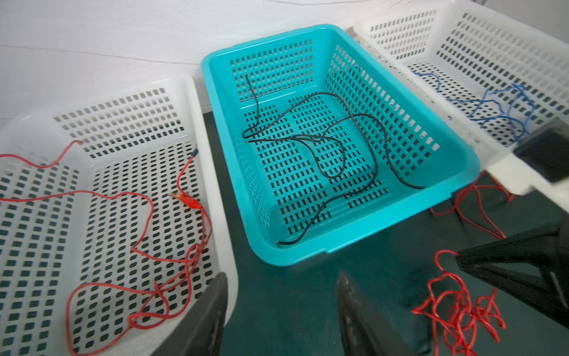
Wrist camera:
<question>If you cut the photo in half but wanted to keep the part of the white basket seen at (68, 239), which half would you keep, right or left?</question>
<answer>left</answer>
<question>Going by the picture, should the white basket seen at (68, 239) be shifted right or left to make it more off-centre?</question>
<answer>left</answer>
